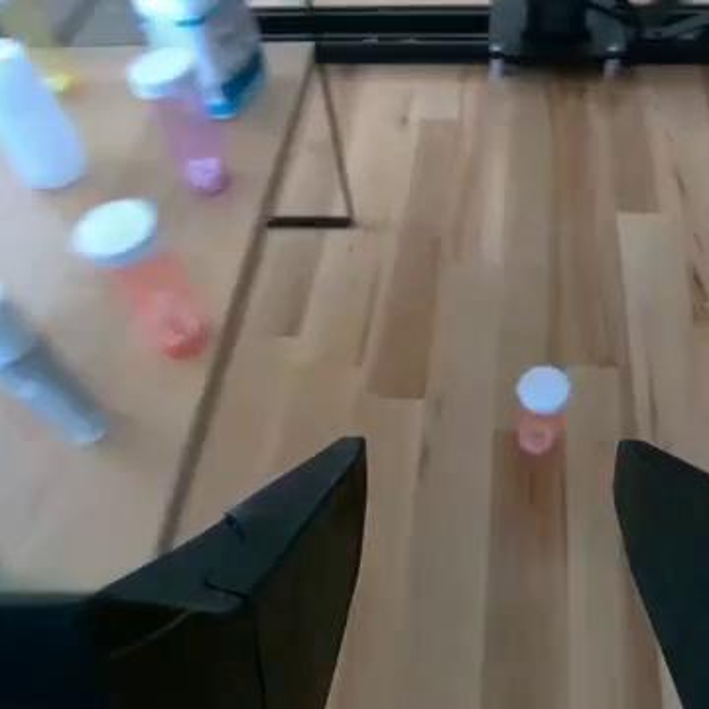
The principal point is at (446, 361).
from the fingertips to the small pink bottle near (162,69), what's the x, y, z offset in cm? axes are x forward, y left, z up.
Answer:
(14.9, 12.6, 13.8)
